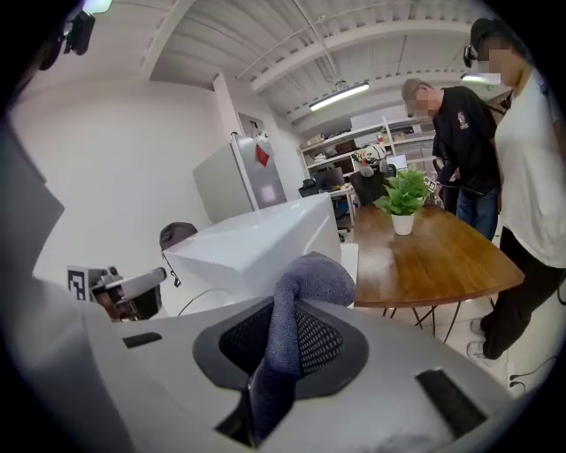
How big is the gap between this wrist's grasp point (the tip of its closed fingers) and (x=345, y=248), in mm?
511

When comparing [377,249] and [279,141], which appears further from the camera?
[279,141]

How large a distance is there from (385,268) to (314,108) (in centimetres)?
298.3

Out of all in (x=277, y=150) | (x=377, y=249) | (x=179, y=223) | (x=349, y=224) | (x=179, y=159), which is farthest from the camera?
(x=349, y=224)

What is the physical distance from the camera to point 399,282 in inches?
11.45

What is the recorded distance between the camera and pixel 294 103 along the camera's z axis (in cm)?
234.7

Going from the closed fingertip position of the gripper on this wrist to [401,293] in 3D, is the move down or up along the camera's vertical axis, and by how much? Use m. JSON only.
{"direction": "down", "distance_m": 0.118}

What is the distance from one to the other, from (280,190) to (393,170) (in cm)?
121.4

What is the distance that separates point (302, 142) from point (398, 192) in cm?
365.7

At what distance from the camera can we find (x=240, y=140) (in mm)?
766

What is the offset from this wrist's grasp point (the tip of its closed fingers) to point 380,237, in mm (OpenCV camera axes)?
(451, -7, 435)

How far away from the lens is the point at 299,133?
317.5cm

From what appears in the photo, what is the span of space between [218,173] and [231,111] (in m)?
1.056

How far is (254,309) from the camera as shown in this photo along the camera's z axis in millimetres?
83

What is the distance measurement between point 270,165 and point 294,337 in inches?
46.80

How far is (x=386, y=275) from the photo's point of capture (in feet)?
1.107

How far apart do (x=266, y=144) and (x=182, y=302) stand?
6.001 feet

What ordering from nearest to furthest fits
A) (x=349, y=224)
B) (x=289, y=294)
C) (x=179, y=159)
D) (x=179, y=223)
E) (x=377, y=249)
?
1. (x=289, y=294)
2. (x=377, y=249)
3. (x=179, y=223)
4. (x=179, y=159)
5. (x=349, y=224)

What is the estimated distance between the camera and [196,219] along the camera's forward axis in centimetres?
104.6

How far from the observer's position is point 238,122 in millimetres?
1247

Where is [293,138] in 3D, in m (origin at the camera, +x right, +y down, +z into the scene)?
(0.202, -2.175, 2.900)

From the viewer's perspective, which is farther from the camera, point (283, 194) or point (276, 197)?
point (283, 194)

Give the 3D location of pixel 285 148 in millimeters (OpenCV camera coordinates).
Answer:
(6, -1609, 2471)

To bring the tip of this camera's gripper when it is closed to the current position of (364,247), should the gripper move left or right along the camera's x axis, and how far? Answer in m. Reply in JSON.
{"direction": "right", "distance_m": 0.351}

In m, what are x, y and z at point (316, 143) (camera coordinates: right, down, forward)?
(0.701, -1.882, 2.669)

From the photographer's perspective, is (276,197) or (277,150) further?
(277,150)

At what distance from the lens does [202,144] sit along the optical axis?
1.119 m
